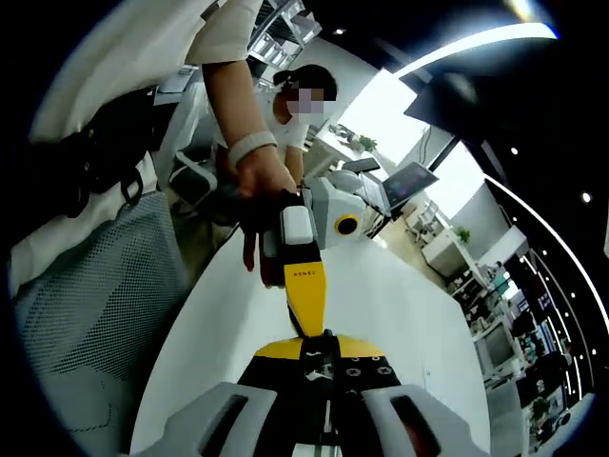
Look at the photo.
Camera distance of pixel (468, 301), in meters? Estimated at 2.970 meters.
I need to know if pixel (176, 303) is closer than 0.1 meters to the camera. no
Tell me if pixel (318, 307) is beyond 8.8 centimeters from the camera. yes
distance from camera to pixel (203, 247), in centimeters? Somewhere near 108.1 centimeters.
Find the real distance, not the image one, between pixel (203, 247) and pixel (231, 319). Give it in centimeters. I'd say 97.8 centimeters.
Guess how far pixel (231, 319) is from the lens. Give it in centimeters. That's 27.1 centimeters.
